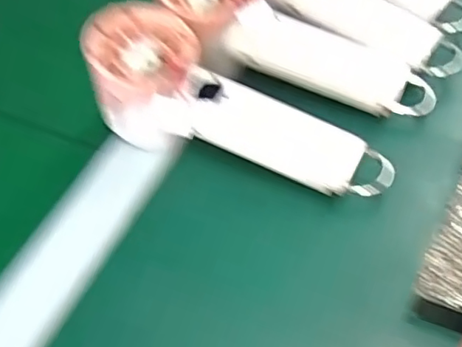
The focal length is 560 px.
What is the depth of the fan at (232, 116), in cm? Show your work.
Endpoints: (99, 10), (376, 196)
Actual size ≈ 21.4 cm
Size in pixels = sqrt((376 - 99)^2 + (196 - 10)^2) = 334 px
Distance = focal length * actual size / size in pixels = 560 * 21.4 / 334 = 35.9 cm
